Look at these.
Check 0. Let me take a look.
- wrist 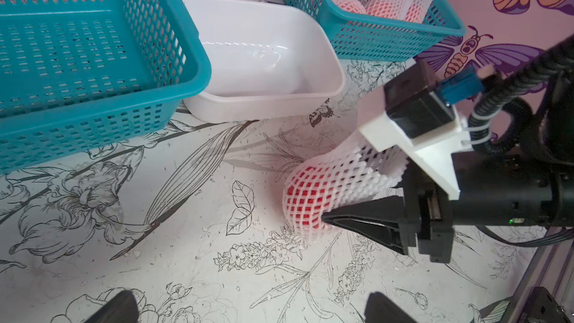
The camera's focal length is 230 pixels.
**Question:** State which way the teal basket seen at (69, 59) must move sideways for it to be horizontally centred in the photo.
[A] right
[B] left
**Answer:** A

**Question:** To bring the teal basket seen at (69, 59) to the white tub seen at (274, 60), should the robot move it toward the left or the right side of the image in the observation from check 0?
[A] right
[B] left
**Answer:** A

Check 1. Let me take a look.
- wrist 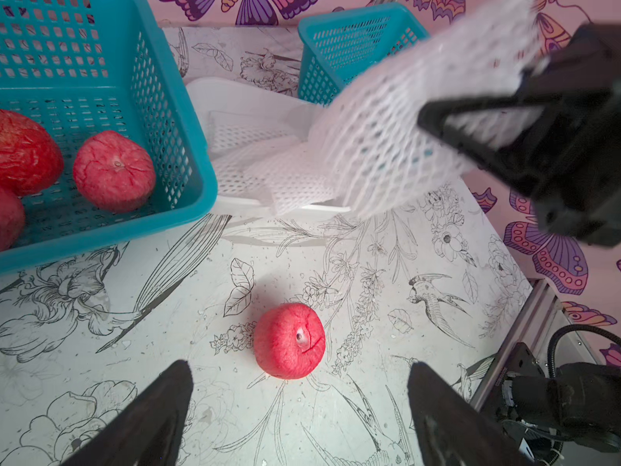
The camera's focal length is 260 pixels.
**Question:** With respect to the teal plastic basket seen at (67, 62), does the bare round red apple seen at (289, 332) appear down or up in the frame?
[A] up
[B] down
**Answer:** B

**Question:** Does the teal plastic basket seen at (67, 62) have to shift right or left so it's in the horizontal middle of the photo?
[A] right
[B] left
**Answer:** A

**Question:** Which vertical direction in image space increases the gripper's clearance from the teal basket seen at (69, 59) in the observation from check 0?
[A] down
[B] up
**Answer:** A

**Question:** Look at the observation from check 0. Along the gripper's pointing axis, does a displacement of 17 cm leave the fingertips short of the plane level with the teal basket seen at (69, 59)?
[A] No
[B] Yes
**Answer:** B

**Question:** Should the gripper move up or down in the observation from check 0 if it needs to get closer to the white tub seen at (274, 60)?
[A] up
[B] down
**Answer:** A

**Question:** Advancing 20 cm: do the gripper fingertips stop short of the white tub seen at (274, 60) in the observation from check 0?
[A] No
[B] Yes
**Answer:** B

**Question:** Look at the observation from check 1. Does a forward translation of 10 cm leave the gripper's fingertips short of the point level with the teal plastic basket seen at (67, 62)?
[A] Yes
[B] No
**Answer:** A

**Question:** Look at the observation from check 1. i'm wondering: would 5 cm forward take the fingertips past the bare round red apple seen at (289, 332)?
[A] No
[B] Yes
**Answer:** A

